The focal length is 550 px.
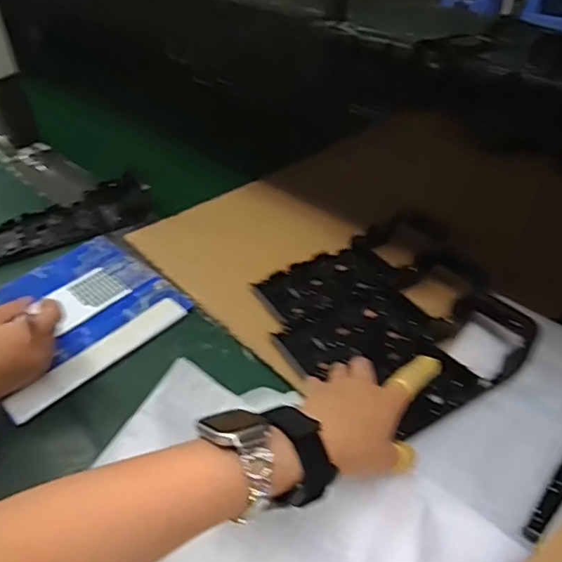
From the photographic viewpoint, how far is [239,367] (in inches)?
21.24

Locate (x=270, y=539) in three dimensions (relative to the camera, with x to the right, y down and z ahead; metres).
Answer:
(-0.008, 0.180, 0.390)

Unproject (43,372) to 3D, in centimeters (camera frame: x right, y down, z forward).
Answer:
(-23.0, 8.9, 52.9)

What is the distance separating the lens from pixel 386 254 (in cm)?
64.4

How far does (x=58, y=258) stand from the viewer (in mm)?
673

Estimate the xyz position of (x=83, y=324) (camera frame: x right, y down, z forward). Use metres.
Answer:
(-0.209, 0.046, 0.576)

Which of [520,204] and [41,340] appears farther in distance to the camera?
[520,204]

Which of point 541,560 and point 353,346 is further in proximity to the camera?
point 353,346

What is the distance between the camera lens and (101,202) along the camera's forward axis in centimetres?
76.6

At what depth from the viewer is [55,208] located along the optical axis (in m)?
0.744

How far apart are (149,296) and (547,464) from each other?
40.9 centimetres

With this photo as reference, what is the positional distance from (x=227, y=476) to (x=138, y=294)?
0.341 m

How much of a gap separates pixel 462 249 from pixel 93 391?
573 mm

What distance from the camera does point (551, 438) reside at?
460 millimetres

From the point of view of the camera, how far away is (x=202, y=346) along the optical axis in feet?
1.843

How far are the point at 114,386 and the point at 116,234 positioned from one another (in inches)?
9.51

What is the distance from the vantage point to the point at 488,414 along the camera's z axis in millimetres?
478

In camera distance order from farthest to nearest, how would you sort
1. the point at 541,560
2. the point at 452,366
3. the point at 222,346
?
the point at 222,346 → the point at 452,366 → the point at 541,560

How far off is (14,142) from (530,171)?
81.7 centimetres

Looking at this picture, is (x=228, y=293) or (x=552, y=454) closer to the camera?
(x=552, y=454)

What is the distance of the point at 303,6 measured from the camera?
63.48 inches

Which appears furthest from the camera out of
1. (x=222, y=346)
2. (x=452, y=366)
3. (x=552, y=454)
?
(x=222, y=346)

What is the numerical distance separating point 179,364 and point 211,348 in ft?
0.328
